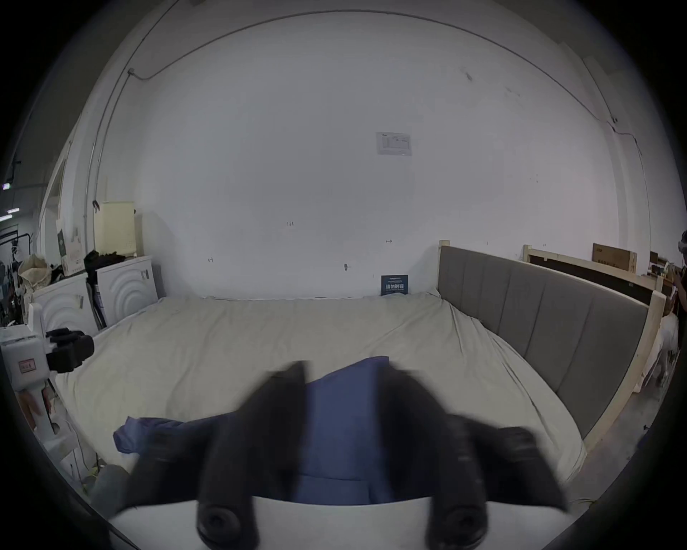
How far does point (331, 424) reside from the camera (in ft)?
1.190

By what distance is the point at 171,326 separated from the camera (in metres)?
0.746

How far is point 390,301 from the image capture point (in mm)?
1106

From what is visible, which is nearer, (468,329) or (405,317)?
(468,329)

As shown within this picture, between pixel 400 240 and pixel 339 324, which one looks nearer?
pixel 339 324

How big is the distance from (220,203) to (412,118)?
4.693 ft

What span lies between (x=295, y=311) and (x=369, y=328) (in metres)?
0.413

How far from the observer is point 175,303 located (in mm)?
1058

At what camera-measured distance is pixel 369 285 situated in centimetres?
129.1

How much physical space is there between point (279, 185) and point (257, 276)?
0.618 metres

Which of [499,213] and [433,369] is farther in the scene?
[499,213]

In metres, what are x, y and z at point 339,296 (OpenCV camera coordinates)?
(-0.028, 0.136, 1.309)

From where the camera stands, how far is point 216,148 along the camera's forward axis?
1097 millimetres

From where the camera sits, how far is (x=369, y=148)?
1.107 m

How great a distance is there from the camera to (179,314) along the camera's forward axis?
90.0cm

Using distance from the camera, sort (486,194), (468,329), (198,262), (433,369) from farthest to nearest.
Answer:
(198,262) → (486,194) → (468,329) → (433,369)

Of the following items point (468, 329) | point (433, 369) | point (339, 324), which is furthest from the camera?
point (339, 324)

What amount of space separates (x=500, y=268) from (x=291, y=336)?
2.674 feet

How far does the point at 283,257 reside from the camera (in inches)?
49.70

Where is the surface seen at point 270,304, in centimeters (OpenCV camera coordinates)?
(-42.7, 16.6, 112.6)

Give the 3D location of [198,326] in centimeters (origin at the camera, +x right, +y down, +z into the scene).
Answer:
(-69.0, 23.9, 78.7)

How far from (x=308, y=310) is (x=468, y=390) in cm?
81.5

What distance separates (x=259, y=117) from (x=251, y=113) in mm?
83
